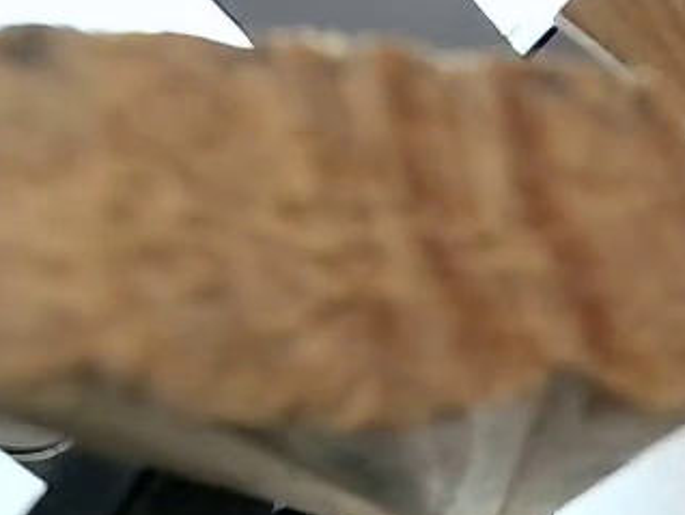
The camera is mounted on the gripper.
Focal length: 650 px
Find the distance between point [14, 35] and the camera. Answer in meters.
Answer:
0.066 m
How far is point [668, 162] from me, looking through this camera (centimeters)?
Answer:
5.7 cm
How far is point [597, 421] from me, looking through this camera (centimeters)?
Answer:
5.4 cm
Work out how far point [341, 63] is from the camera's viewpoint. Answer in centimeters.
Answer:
6.3 cm
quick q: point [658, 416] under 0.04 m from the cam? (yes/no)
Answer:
no
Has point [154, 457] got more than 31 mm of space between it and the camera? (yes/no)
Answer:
yes
